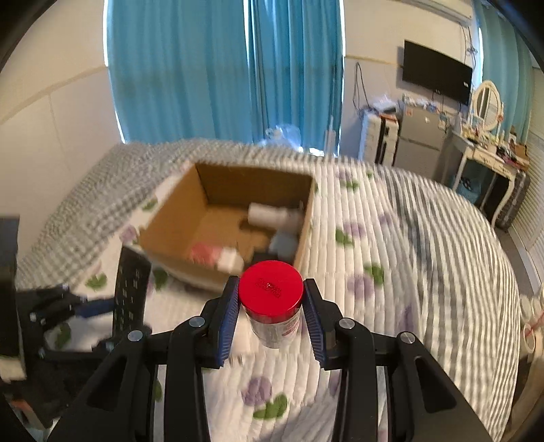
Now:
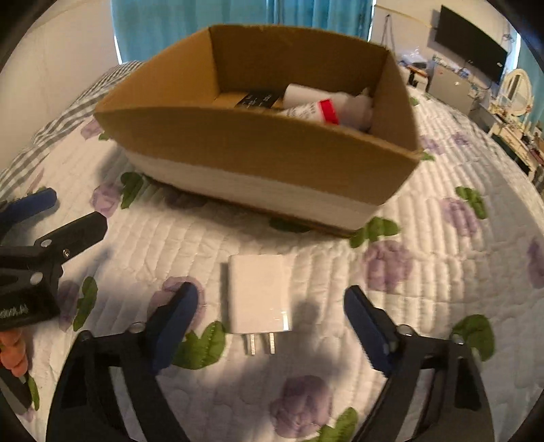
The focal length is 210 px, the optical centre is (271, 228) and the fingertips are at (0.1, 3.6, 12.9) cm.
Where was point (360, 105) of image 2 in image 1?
[295, 216]
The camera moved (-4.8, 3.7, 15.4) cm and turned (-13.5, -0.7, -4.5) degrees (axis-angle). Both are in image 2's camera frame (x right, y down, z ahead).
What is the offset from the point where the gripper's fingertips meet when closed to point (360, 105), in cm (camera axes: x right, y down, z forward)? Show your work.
Same point in image 1: (295, 216)
Lens distortion: too large to triangulate
Depth by eye ≈ 17.8 cm
Right of the camera ≈ 9.3 cm
Down from the camera ≈ -12.8 cm
Offset = (right, down, depth) - fingertips = (9.3, -12.8, 17.8) - (0.1, 3.6, 12.9) = (9.2, -16.4, 4.9) cm
Is that point where the fingertips would close? no
